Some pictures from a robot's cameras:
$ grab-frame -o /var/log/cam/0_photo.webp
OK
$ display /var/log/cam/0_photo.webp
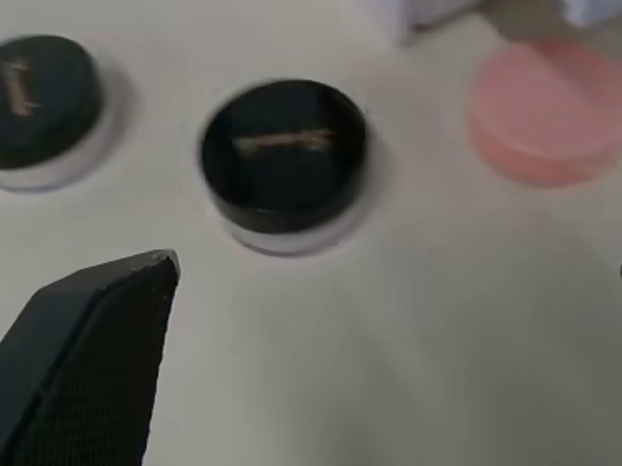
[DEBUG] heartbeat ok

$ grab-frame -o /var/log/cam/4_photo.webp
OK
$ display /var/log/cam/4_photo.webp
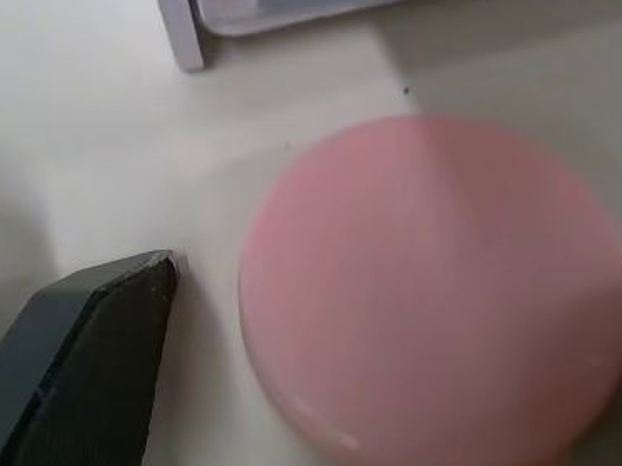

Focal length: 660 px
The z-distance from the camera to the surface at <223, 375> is 3.9 inches.
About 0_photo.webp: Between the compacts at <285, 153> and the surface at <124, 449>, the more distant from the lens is the compacts at <285, 153>.
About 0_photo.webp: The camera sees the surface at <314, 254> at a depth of 8.3 inches.
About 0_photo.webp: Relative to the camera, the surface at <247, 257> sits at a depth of 8.4 inches.
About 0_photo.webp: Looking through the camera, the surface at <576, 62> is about 8.6 inches away.
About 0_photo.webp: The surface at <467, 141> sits 8.9 inches from the camera.
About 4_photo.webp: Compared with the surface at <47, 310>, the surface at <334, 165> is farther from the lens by 0.9 inches.
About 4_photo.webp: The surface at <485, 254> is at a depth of 3.4 inches.
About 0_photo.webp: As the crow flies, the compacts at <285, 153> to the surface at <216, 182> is 0.9 inches.
